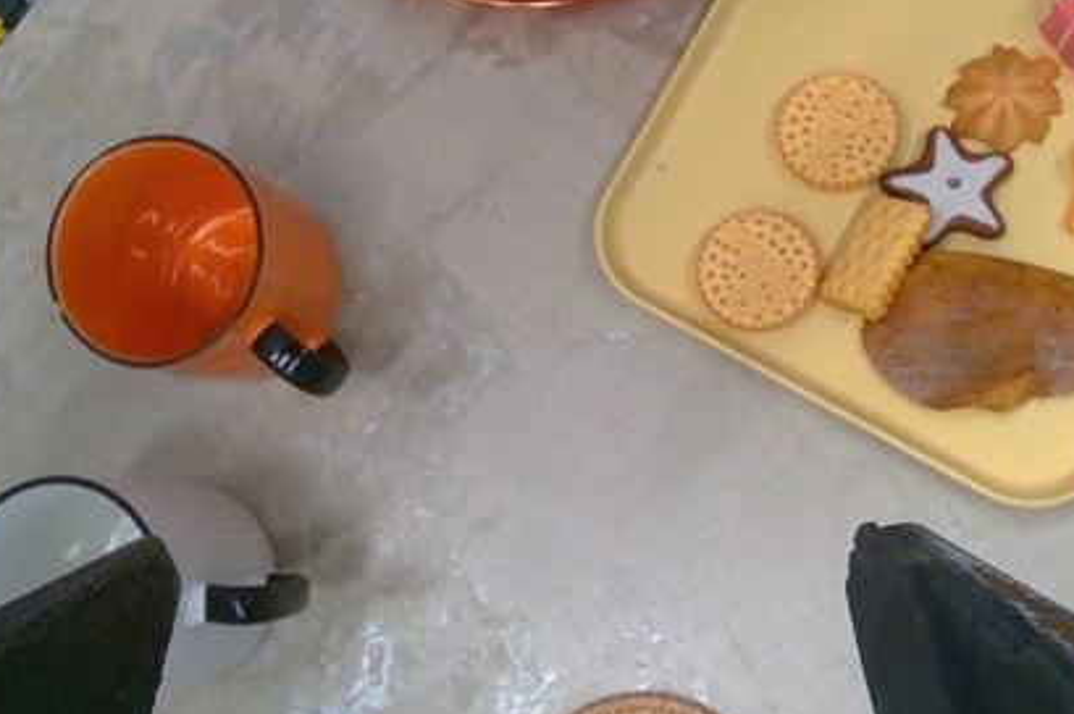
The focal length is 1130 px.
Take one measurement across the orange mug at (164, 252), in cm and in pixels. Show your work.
Physical size ≈ 11.0 cm
Opposite edges: (52, 235), (340, 281)
Size in the image = √((340 - 52)² + (281 - 235)²) = 292 px
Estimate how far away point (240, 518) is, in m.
0.47
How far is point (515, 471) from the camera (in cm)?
46.8
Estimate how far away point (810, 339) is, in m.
0.45
